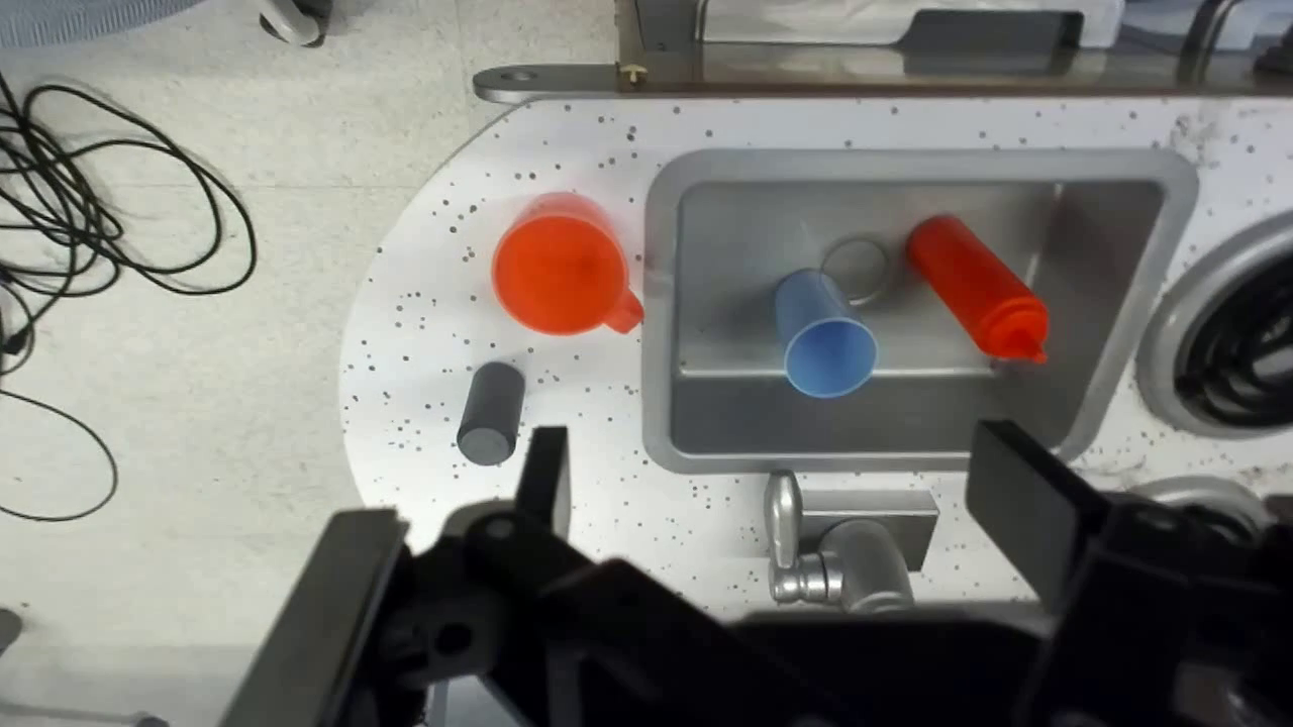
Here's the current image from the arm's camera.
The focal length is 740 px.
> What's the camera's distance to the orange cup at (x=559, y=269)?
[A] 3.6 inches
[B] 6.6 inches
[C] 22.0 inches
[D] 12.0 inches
D
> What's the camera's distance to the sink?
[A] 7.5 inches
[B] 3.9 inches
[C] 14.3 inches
C
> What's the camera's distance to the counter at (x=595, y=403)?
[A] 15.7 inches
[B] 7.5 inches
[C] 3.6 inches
A
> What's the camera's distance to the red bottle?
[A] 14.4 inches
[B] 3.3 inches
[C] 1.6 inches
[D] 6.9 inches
A
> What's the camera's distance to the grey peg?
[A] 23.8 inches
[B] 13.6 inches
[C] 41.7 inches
B
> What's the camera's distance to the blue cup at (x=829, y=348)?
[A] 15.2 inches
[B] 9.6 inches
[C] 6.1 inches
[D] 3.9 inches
A
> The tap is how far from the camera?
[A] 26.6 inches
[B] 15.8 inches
B
